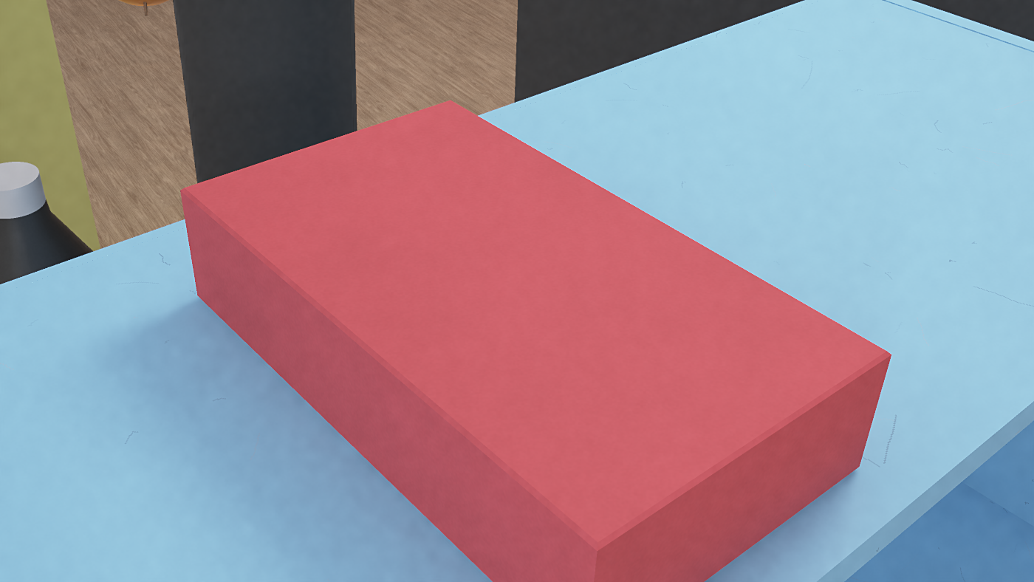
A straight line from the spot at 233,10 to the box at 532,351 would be 327mm long.
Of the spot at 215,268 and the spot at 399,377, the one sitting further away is the spot at 215,268.
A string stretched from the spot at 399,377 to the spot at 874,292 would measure 145mm.
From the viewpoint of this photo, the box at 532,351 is 218mm away.
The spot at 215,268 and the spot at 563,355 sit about 96mm from each other.
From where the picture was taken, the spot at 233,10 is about 488mm away.
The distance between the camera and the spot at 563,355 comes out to 217mm.
